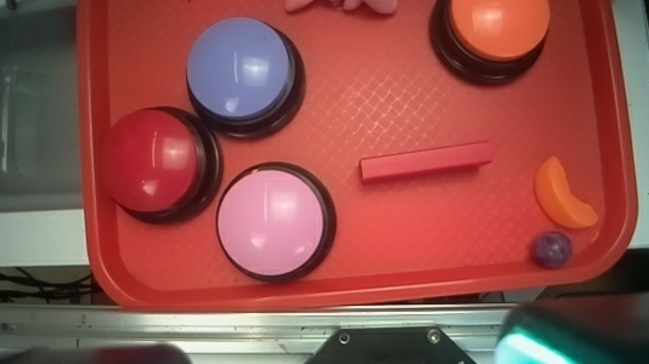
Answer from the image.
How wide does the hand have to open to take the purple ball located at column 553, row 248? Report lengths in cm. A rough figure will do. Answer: 3 cm.
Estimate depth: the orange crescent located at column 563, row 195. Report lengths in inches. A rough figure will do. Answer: 11 in.
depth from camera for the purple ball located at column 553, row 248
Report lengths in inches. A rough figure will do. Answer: 11 in.
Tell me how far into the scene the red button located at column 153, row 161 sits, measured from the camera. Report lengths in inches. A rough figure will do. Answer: 10 in.
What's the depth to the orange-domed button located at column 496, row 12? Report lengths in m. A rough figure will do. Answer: 0.26 m.
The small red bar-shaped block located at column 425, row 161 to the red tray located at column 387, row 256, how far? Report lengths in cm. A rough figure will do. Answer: 8 cm.
